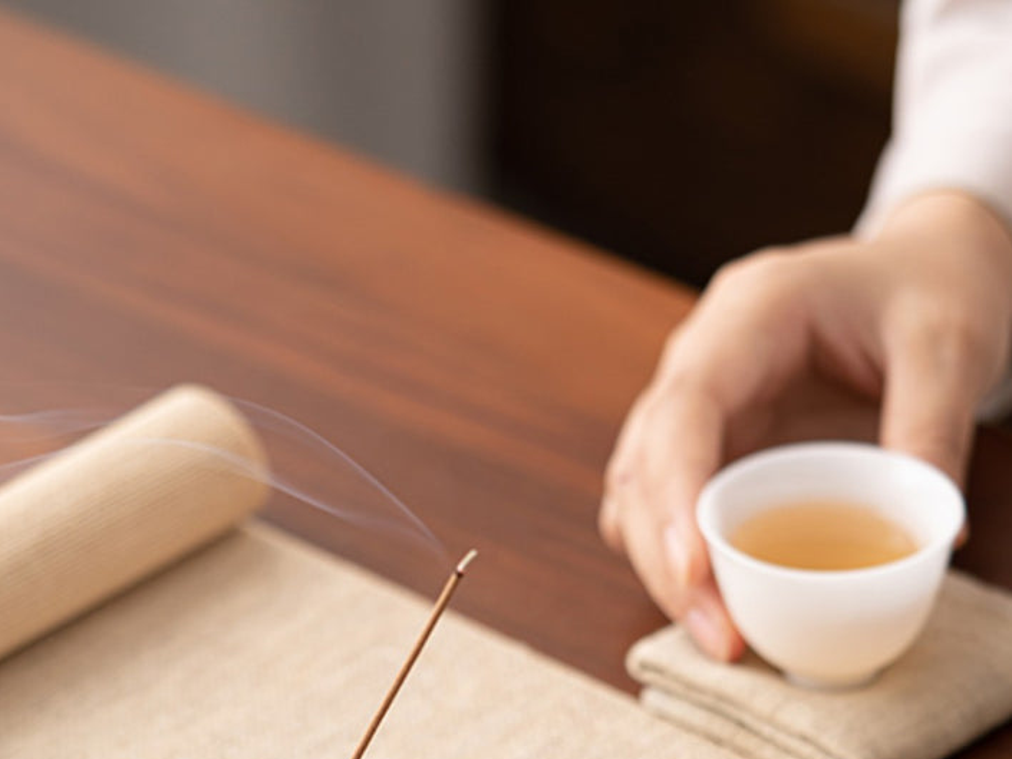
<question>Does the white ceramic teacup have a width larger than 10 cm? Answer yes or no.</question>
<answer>no</answer>
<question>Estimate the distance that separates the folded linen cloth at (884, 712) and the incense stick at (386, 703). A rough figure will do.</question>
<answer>17 cm</answer>
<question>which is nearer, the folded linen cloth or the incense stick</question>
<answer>the incense stick</answer>
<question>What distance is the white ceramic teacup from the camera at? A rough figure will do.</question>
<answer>74 cm</answer>
